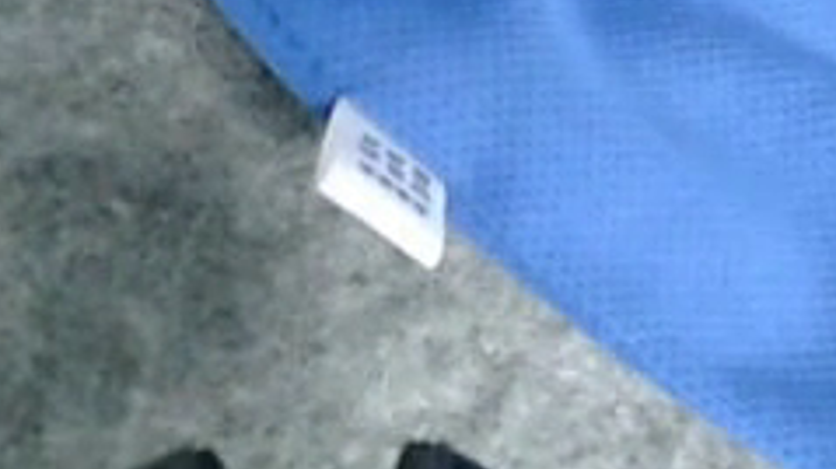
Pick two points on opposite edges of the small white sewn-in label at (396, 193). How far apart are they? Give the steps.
True span ≈ 1.7 cm
Edge pixels: (323, 138), (446, 230)
Apparent span = √((446 - 323)² + (230 - 138)²) = 154 px
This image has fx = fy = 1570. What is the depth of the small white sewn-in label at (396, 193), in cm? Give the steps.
Depth = focal length · true span / apparent span = 1570 · 1.7 / 154 = 17.3 cm
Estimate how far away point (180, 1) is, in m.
0.18
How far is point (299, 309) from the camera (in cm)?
17.4
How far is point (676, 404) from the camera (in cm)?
17.7
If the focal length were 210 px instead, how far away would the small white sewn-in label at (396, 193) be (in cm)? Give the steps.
Depth = focal length · true span / apparent span = 210 · 1.7 / 154 = 2.3 cm
